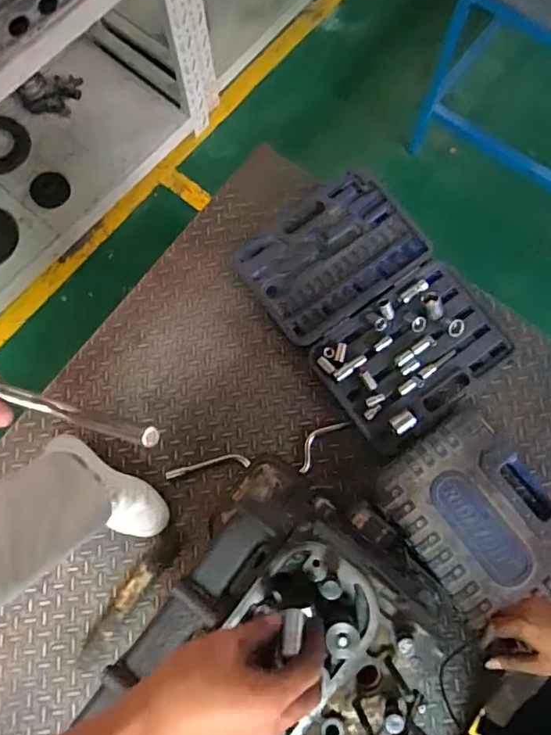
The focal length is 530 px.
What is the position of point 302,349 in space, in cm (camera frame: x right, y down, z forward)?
(5.9, -3.8, 113.3)

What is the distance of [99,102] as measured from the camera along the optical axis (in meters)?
2.038

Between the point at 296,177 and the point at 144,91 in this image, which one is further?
the point at 144,91

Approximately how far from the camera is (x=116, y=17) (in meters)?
2.046

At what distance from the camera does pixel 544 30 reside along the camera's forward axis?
1424 millimetres

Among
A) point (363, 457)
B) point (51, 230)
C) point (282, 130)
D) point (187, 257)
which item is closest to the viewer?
point (363, 457)

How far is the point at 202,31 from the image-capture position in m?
1.754

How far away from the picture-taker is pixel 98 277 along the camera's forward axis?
1.998 m

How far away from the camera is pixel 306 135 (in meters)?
2.141

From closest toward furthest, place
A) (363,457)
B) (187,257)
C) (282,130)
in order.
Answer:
(363,457), (187,257), (282,130)

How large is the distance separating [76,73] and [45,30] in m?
0.773

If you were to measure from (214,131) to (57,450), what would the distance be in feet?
5.808

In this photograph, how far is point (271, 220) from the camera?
47.87 inches

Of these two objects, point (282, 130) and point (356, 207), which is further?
point (282, 130)

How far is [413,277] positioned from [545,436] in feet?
1.422

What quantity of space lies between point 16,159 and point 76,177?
0.799ft

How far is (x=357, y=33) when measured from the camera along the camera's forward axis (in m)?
2.118

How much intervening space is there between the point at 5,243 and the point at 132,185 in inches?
20.52

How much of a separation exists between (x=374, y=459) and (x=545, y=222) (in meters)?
1.458

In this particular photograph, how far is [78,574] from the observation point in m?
1.070

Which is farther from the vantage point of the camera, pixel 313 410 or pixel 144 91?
pixel 144 91

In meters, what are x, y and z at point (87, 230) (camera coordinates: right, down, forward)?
(-0.713, -0.522, 2.004)

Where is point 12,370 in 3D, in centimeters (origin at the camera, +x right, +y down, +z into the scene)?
(-93.5, 0.9, 187.5)
